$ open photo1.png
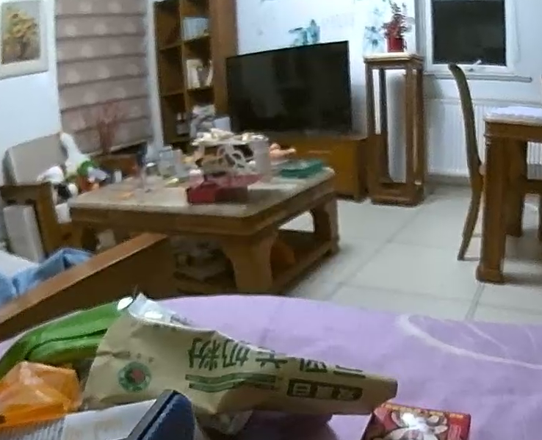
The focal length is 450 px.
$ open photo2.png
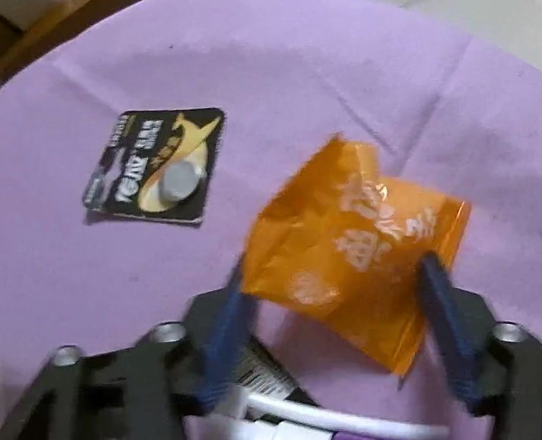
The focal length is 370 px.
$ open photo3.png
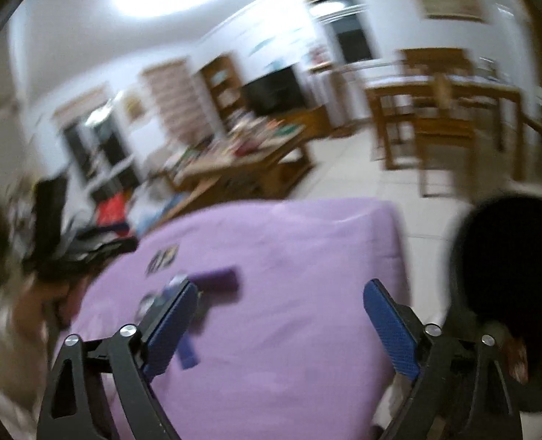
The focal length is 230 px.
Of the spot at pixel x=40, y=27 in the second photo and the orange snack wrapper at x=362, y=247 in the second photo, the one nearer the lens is the orange snack wrapper at x=362, y=247 in the second photo.
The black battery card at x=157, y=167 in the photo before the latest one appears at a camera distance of 0.18 m.
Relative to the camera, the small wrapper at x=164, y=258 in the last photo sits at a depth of 0.43 m.
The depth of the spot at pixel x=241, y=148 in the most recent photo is 2.03 m.
